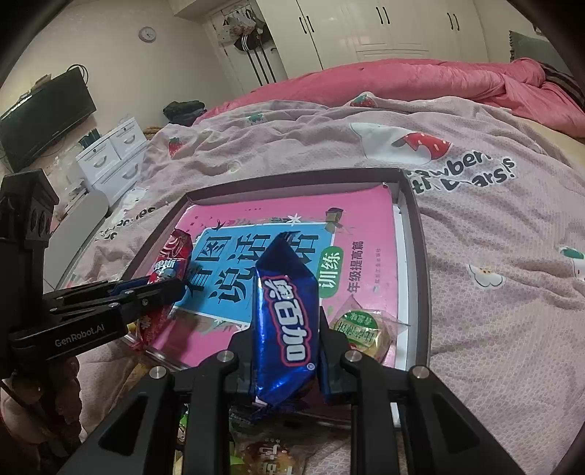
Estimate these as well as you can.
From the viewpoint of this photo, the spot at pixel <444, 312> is 12.5 centimetres away.
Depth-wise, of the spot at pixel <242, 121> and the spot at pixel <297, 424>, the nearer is the spot at pixel <297, 424>.
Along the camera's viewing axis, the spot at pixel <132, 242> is 30.6 centimetres out.
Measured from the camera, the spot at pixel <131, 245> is 30.3 centimetres away.
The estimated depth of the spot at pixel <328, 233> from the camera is 20.9 centimetres.
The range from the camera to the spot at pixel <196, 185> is 37.9 centimetres.
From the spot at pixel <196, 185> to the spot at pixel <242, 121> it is 23.4 centimetres.
